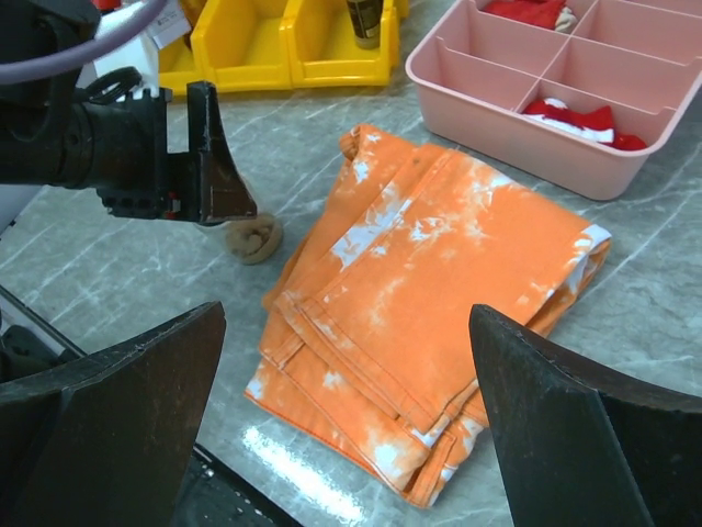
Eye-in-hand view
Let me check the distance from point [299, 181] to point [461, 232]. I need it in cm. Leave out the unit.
20.5

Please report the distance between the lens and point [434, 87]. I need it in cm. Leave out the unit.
40.0

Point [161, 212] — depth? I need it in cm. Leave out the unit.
31.5

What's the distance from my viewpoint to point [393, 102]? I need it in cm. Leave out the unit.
51.5

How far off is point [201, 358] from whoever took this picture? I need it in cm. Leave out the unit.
13.0

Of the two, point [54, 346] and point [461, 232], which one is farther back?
point [54, 346]

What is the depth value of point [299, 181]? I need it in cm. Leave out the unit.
49.7

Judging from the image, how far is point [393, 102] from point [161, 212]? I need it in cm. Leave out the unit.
31.3

